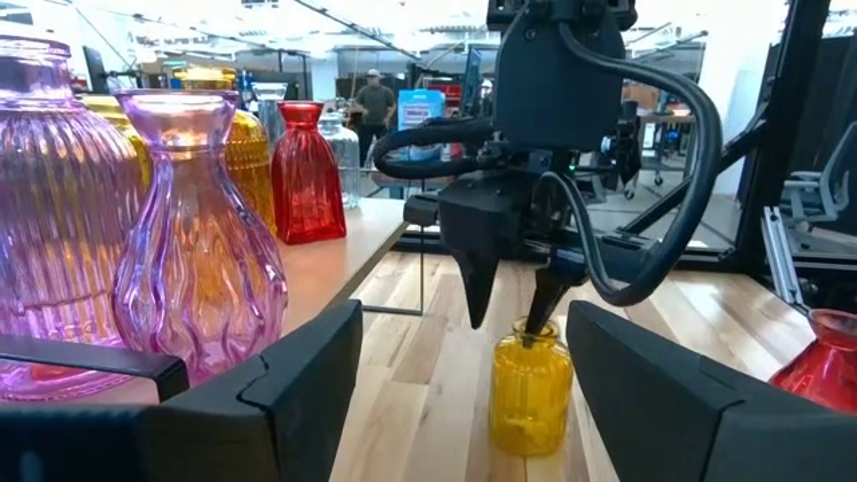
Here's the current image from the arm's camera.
Suppose the image is mirrored so that its left and right trade places. Is the pink vase at [201, 280] then on the left or right side? Right
Suppose the yellow vase at [530, 375] and the pink vase at [201, 280] traded spots. Would the yellow vase at [530, 375] then be nearer the camera than the pink vase at [201, 280]? Yes
To stop the pink vase at [201, 280] from being pushed sideways into the yellow vase at [530, 375], which side of the pink vase at [201, 280] should a stopper go on, left or right, as the camera sees it? Right
